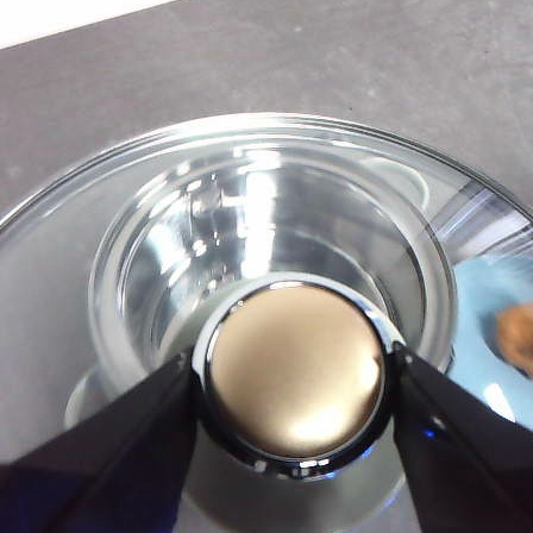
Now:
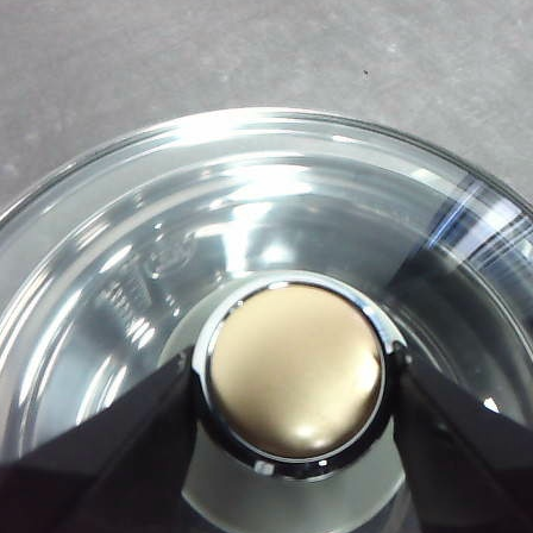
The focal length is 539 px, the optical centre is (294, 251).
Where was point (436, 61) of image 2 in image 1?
[403, 102]
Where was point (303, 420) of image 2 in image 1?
moved
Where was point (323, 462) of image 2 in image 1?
moved
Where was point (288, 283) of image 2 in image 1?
moved
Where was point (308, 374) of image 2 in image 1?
moved
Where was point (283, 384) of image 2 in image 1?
moved
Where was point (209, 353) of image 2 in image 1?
moved
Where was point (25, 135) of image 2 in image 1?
[106, 141]
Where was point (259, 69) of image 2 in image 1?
[273, 103]
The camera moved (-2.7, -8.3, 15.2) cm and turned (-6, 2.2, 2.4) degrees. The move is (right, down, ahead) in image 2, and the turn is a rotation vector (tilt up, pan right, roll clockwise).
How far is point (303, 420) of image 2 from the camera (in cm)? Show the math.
Same point in image 1: it moved, so can't triangulate
Depth by eye ≈ 10.6 cm
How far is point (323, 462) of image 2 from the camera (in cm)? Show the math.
Same point in image 1: it moved, so can't triangulate
Depth by eye ≈ 10.5 cm
